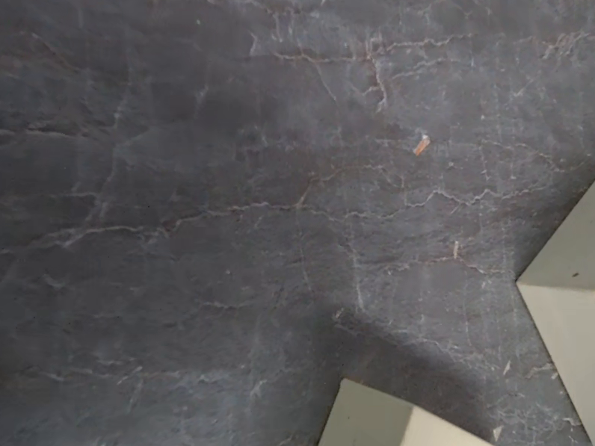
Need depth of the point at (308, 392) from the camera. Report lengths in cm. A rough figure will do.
15 centimeters, roughly.
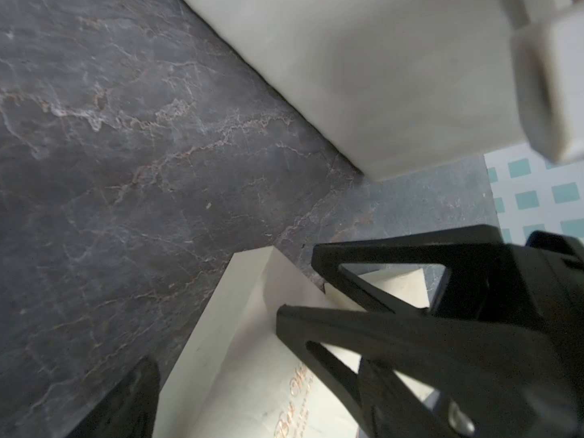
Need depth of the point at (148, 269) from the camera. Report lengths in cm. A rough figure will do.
12 centimeters, roughly.
